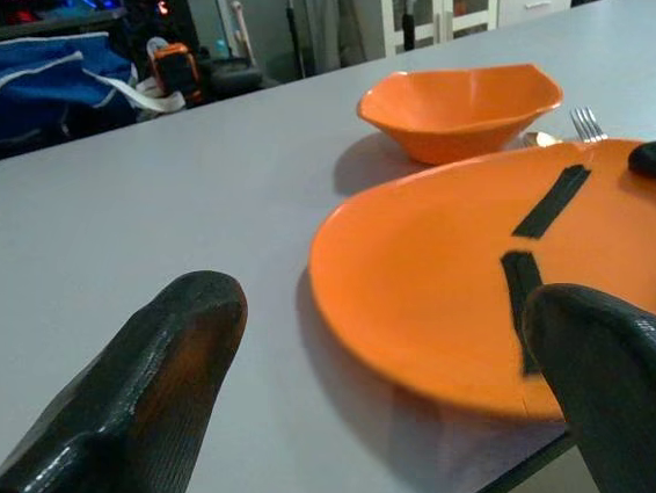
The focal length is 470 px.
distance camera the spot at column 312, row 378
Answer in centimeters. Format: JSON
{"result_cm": 22.7}
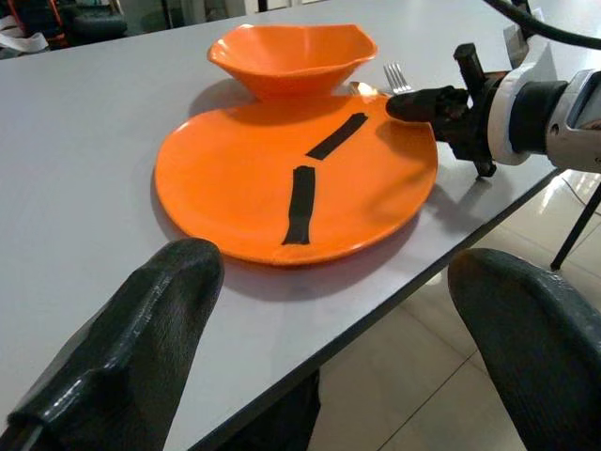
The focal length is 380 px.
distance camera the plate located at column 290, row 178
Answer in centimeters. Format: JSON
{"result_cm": 31.0}
